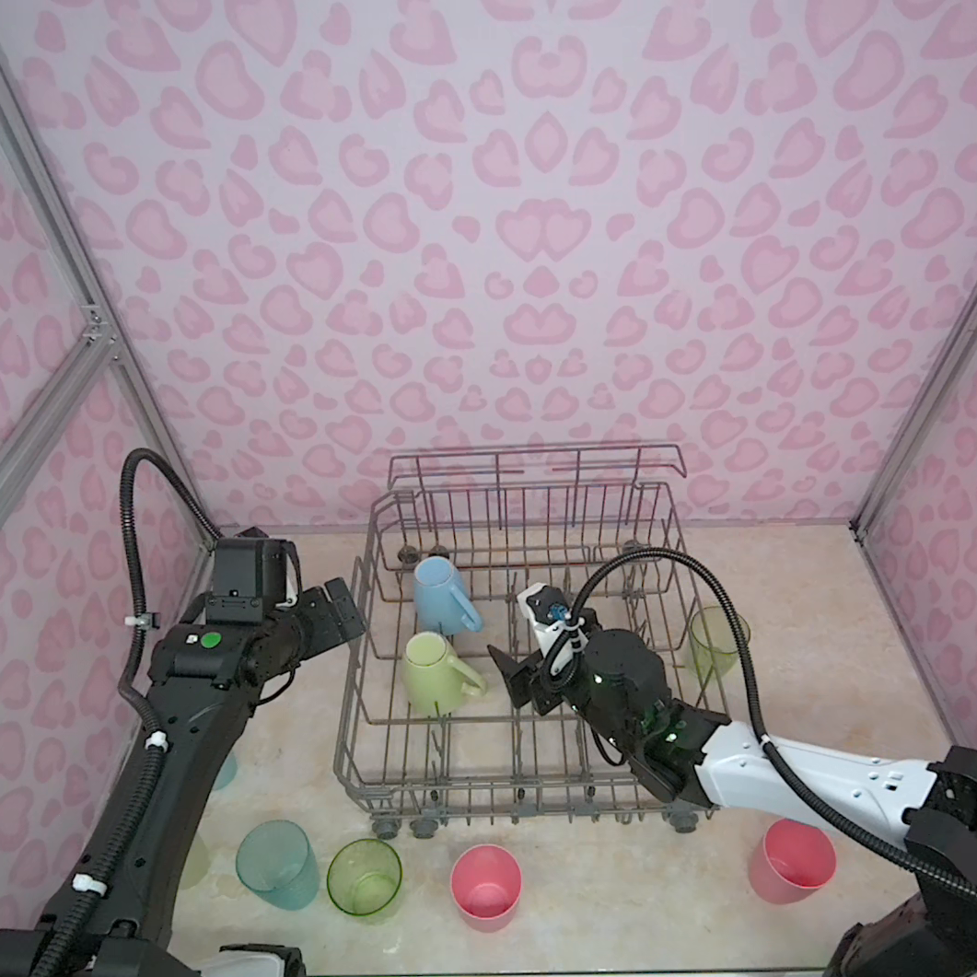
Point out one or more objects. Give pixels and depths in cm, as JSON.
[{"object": "teal plastic cup front", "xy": [276, 861], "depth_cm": 75.7}, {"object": "green transparent plastic cup", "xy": [365, 876], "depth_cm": 84.6}]
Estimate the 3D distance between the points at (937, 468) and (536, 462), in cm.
63.0
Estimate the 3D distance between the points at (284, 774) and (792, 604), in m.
0.822
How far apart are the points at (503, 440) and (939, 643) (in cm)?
75.8
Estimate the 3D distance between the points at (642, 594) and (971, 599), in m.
0.471
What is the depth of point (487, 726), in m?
0.979
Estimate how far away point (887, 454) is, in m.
1.152
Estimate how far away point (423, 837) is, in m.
0.874
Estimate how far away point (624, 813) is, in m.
0.870
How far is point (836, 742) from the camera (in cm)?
96.8
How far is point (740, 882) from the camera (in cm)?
84.6
